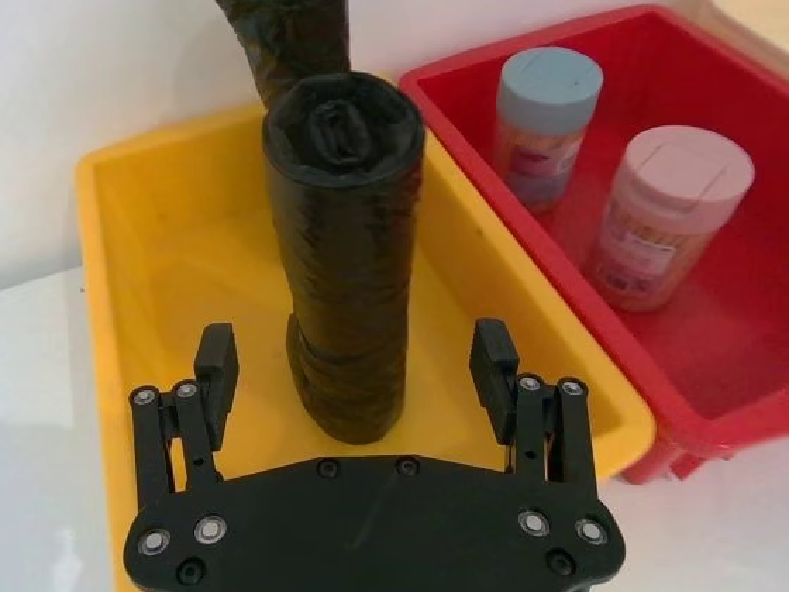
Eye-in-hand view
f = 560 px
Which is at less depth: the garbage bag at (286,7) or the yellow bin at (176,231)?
The garbage bag.

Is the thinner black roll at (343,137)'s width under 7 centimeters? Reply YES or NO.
YES.

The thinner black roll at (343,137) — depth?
14.3 centimeters.

